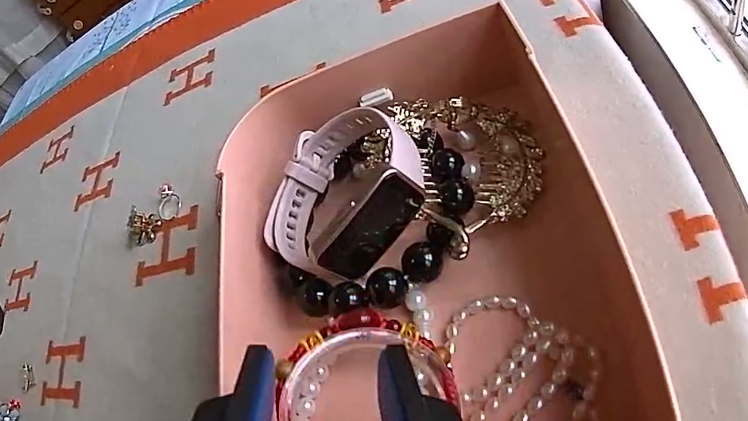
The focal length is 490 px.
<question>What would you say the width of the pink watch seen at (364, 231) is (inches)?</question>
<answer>Around 3 in</answer>
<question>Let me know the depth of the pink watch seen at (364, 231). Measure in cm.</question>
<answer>Around 16 cm</answer>
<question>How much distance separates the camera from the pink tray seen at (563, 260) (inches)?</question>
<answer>Around 6 in</answer>
